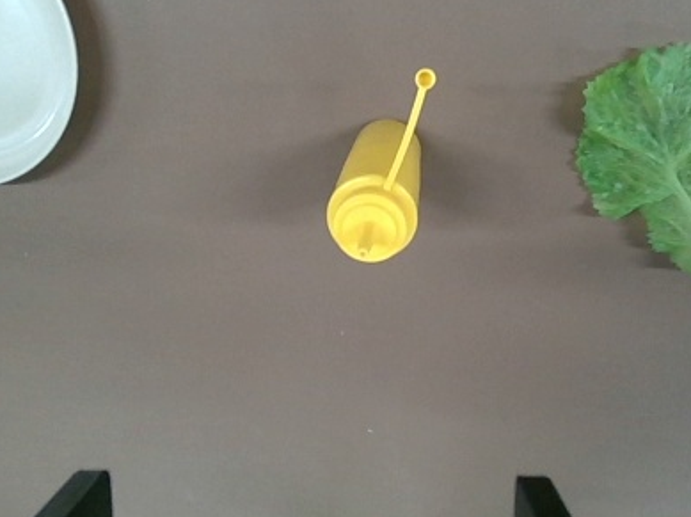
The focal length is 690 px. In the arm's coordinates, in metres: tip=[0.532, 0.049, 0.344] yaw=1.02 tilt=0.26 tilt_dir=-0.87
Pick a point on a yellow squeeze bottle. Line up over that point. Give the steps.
Yellow squeeze bottle: pixel (373, 203)
Going straight down, the gripper lands at: (371, 222)
Offset right in the picture ≈ 0.001 m
Offset up in the picture ≈ 0.009 m
Picture right, in the arm's axes = (cos(yaw), sin(yaw)) = (cos(1.02), sin(1.02)) = (0.523, 0.852)
Picture up, in the arm's axes = (-sin(yaw), cos(yaw)) = (-0.852, 0.523)
Move = offset right · picture right + offset up · picture up = 0.001 · (0.523, 0.852) + 0.009 · (-0.852, 0.523) = (-0.007, 0.006) m
Target = tip + move = (0.532, 0.049) + (-0.007, 0.006) = (0.525, 0.055) m
Distance to move = √((-0.007)² + 0.006²) = 0.009 m
Lined up to begin with (within 0.02 m)? 0.009 < 0.02, so yes
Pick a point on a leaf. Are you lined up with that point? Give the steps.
Leaf: pixel (667, 127)
Going straight down, the gripper lands at: (371, 222)
Offset right in the picture ≈ 0.184 m
Offset up in the picture ≈ 0.023 m
Picture right, in the arm's axes = (cos(yaw), sin(yaw)) = (cos(1.02), sin(1.02)) = (0.523, 0.852)
Picture up, in the arm's axes = (-sin(yaw), cos(yaw)) = (-0.852, 0.523)
Move = offset right · picture right + offset up · picture up = 0.184 · (0.523, 0.852) + 0.023 · (-0.852, 0.523) = (0.077, 0.169) m
Target = tip + move = (0.532, 0.049) + (0.077, 0.169) = (0.609, 0.218) m
Distance to move = √(0.077² + 0.169²) = 0.186 m
Lined up (within 0.02 m)? 0.186 ≥ 0.02, so no
